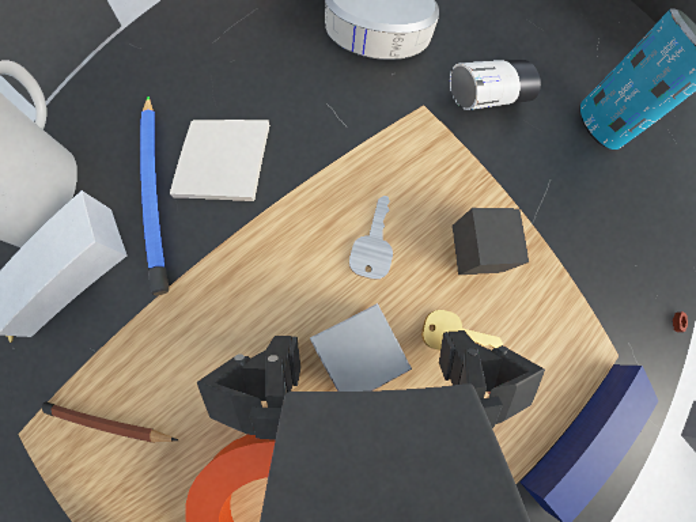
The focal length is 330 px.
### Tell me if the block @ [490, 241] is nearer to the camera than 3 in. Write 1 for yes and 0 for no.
0

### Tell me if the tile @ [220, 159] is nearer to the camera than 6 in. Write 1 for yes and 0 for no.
0

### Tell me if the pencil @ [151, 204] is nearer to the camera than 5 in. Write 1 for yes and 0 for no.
0

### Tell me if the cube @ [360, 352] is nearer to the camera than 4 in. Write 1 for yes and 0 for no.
0

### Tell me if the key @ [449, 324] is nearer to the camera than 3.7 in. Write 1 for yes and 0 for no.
0

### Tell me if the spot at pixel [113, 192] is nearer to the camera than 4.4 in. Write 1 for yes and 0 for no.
0

